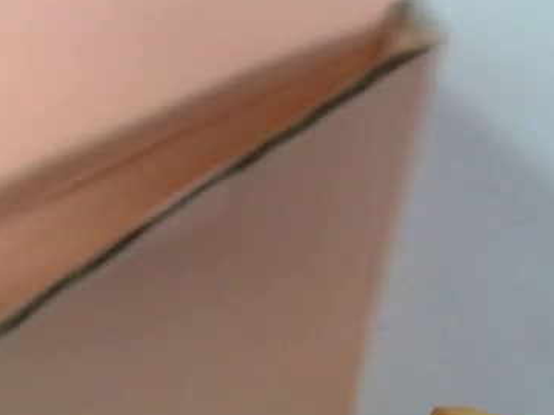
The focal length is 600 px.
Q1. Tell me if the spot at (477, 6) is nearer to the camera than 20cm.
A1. No

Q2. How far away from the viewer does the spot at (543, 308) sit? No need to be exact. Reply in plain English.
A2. The camera sees the spot at (543, 308) at a depth of 23cm.

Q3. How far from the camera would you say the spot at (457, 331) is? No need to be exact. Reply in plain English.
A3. In this image, the depth of the spot at (457, 331) is roughly 23cm.

